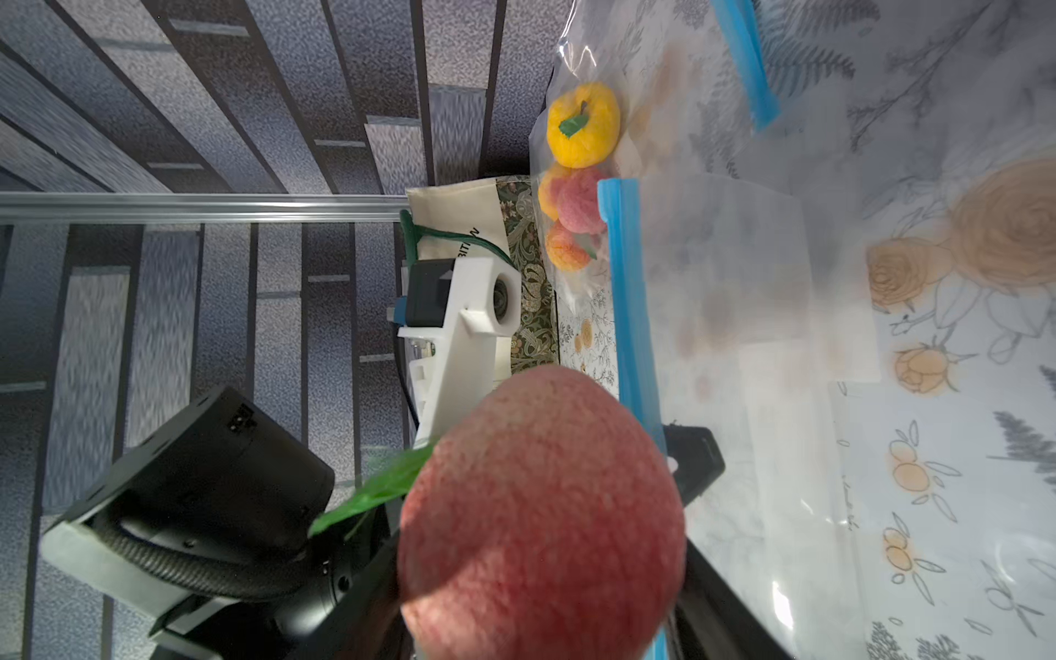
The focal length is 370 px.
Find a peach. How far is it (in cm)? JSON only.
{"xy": [543, 515], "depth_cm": 7.2}
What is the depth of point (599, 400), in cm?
8.8
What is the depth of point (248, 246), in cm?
70.0
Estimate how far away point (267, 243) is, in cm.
70.8
